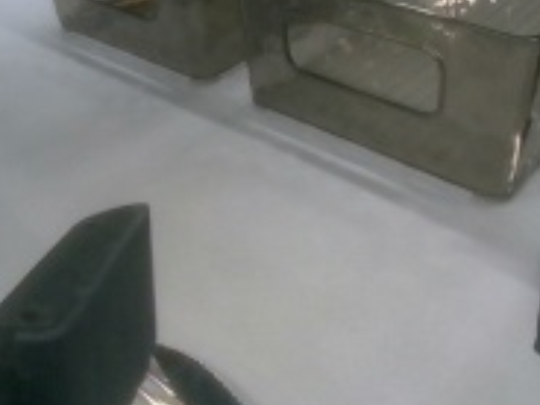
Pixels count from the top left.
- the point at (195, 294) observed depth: 246mm.
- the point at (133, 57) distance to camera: 397mm.
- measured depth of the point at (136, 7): 368mm.
